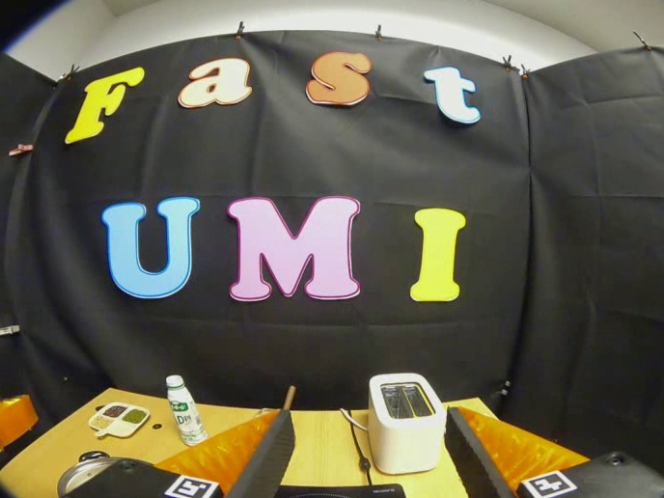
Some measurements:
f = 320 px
[request] How far off is the spot at [246, 262] from the spot at [279, 171]? [mm] No need to be exact.
[reply] 312
[request] Give me the direct distance from the spot at [361, 399] to the spot at [225, 246]. [mm] No need to be exact.
[reply] 681
[request] Give me the direct distance from the spot at [296, 98] to the spot at [163, 283]. [mm] No need to be exact.
[reply] 761
[request] Find the distance between the spot at [246, 262] and the camera. [mm] No need to be exact.
[reply] 873
[request] Determine whether the spot at [296, 98] is positioned at a distance of less than 2100 mm from the camera. Write 1 for yes and 0 for no.
[reply] 1
[request] Can you tell how far the spot at [163, 283] is from the camera? [mm] No need to be exact.
[reply] 845
[request] The spot at [361, 399] is how far from the camera? [mm] No need to be exact.
[reply] 880
[request] Depth of the spot at [421, 63] from the viewer? [mm] No need to be exact.
[reply] 921
